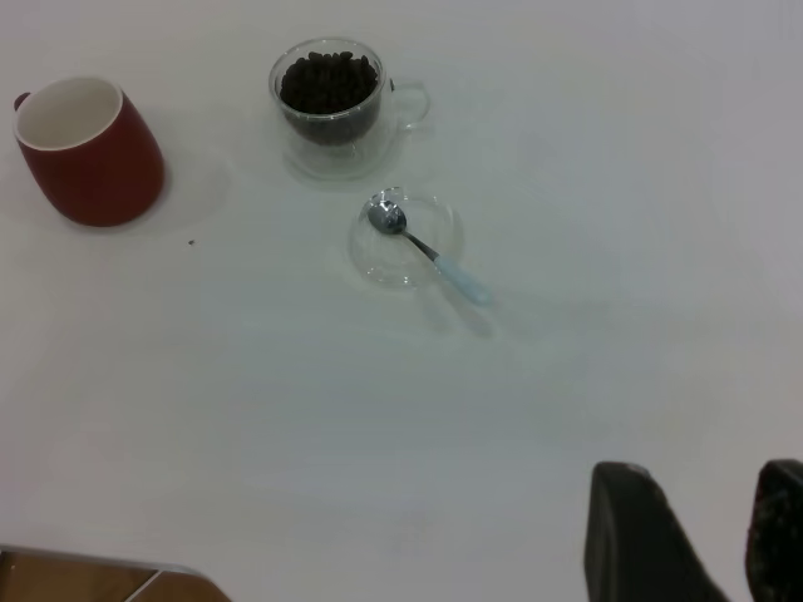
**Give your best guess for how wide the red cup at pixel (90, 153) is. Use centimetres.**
Looks like 9.0 centimetres.

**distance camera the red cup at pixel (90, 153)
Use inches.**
Its depth is about 21.4 inches.

